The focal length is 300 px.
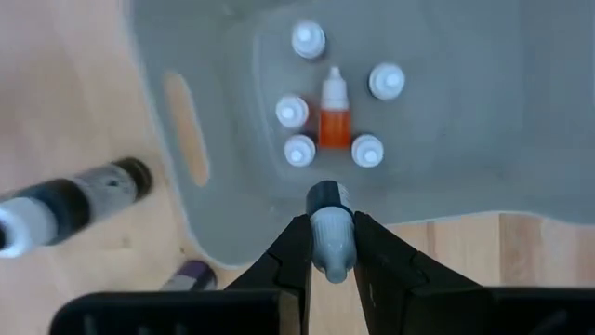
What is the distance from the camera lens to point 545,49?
166mm

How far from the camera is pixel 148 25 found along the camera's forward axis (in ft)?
0.67

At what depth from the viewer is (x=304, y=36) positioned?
0.503 feet

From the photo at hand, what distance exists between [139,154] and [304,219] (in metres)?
0.18

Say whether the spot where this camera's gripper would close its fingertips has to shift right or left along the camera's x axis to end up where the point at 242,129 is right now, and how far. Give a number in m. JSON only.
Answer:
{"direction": "left", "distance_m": 0.051}

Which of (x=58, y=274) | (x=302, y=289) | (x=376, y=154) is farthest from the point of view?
(x=58, y=274)

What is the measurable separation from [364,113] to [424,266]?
5.43 inches

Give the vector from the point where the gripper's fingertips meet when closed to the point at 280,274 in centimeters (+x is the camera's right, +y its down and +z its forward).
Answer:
(-1.4, 0.3, -4.6)

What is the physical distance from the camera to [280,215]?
0.22 metres

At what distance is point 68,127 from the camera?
23.2 cm

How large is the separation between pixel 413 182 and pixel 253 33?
141 mm

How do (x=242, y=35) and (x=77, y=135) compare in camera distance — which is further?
(x=77, y=135)

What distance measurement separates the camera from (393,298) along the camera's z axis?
0.06 metres

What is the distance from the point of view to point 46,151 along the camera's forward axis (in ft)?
0.79

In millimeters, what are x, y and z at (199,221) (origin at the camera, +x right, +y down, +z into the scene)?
(-79, 40, 236)

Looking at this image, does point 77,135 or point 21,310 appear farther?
point 21,310

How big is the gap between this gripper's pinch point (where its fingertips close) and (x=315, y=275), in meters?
0.13

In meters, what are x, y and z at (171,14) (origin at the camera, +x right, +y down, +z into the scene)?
(-0.086, -0.104, 0.199)

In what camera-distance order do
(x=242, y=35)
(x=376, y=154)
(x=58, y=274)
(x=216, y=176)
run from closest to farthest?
1. (x=376, y=154)
2. (x=242, y=35)
3. (x=216, y=176)
4. (x=58, y=274)

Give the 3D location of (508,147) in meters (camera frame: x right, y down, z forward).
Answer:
(0.127, -0.014, 0.182)

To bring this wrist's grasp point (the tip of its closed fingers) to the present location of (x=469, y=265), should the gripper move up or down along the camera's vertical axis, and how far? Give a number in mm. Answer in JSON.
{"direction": "down", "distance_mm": 46}

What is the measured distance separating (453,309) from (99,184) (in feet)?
0.65

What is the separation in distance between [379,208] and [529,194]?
9.1 cm

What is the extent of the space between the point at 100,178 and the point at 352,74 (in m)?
0.17

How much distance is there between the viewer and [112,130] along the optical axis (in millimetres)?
227

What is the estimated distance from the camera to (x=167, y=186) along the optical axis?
0.760ft

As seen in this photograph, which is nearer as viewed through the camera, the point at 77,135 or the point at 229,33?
the point at 229,33
